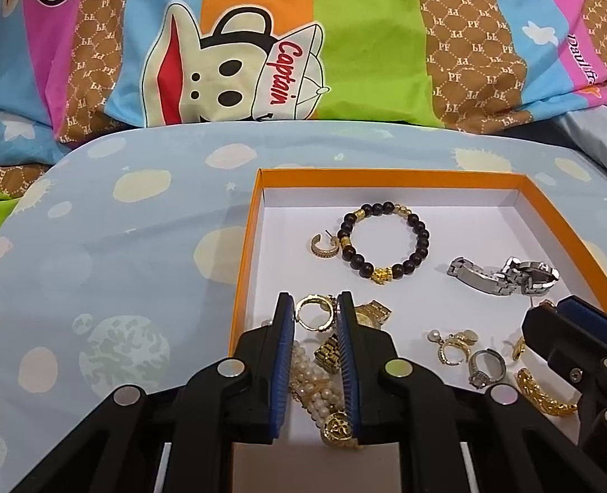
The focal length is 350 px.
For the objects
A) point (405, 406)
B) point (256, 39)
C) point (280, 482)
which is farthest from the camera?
point (256, 39)

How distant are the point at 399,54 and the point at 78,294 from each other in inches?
15.88

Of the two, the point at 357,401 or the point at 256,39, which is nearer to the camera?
the point at 357,401

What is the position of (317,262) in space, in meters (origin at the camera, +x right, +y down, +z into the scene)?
(0.008, 0.009, 0.201)

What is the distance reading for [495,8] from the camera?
0.354 meters

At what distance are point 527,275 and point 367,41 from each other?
0.317 metres

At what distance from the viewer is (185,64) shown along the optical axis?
0.325 metres

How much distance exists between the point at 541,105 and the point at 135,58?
1.731 feet

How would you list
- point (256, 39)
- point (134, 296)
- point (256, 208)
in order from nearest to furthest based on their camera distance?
point (134, 296) → point (256, 208) → point (256, 39)

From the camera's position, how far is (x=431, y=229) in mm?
223

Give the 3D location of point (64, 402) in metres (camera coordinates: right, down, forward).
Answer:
(-0.116, 0.080, 0.127)

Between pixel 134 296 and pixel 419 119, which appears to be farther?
pixel 419 119

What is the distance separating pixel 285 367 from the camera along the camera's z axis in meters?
0.091

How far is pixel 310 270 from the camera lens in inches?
7.73

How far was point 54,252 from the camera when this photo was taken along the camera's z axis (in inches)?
7.81

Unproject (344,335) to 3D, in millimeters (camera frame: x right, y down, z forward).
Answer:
(12, 26, 97)

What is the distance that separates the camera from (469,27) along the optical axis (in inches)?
14.04

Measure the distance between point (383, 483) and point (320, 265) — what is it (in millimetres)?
124

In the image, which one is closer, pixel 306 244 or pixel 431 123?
pixel 306 244

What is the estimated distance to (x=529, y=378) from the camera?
133 mm

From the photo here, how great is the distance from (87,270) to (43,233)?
0.071 metres

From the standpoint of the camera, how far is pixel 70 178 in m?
0.270

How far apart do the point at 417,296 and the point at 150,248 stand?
164mm
